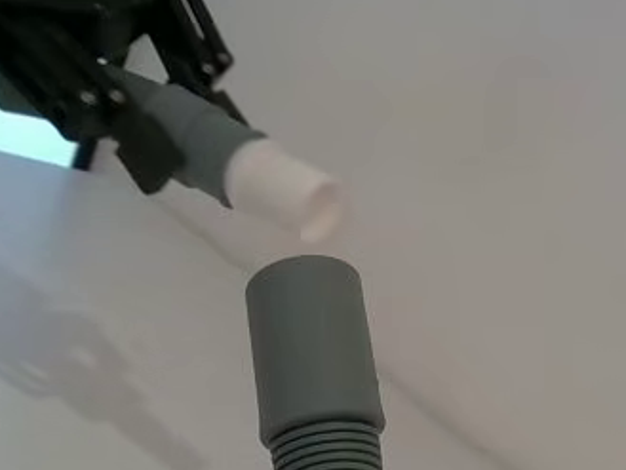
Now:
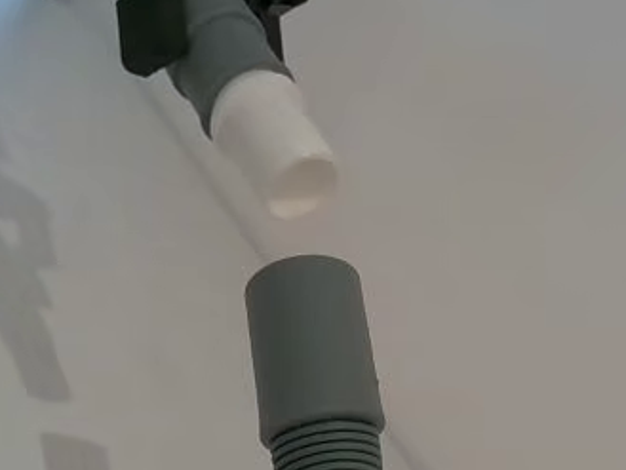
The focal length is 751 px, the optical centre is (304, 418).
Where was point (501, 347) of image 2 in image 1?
[556, 358]
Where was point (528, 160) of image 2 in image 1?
[522, 173]
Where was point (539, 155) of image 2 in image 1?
[531, 164]
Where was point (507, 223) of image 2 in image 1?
[522, 238]
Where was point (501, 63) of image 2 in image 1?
[467, 95]
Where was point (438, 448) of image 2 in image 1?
out of view
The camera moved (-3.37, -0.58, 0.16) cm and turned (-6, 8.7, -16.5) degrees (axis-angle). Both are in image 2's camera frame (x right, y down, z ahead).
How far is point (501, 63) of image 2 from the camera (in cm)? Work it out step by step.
In image 1: (467, 95)
Lens distortion: small
Corrected for the turn = (467, 95) rotated by (6, -8.7, 16.5) degrees = (454, 56)
Parallax in x = 454 - 501 = -47 px
Pixels from centre = 454 - 304 = 150 px
Depth = (focal length * move right - pixels from centre * move ahead) / parallax = (751 * (-3.37) - 150 * 0.16) / (-47) = (-2530.87 - 24) / (-47) = -2554.87 / (-47) = 54.4 cm
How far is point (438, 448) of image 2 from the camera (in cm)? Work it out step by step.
In image 1: out of view, so can't triangulate
Depth by eye ≈ 59.8 cm
